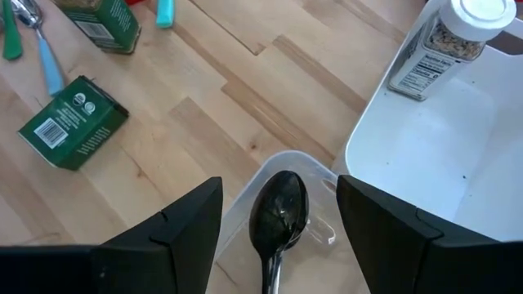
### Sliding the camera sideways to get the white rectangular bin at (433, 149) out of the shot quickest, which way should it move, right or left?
left

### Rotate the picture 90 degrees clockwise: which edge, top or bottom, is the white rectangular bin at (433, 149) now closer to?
bottom

